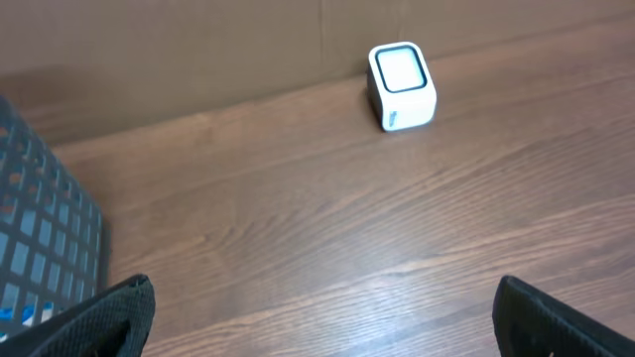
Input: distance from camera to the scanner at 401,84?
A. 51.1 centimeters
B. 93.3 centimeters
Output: A. 51.1 centimeters
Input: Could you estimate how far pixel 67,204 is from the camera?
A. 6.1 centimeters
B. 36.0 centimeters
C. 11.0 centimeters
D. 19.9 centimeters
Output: B. 36.0 centimeters
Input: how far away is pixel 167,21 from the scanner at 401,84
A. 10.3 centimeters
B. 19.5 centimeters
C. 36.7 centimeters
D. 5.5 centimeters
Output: C. 36.7 centimeters
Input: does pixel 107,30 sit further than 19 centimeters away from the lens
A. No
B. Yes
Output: B. Yes
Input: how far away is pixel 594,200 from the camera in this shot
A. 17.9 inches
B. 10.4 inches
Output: A. 17.9 inches
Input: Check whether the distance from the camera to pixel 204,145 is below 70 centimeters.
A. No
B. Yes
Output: B. Yes
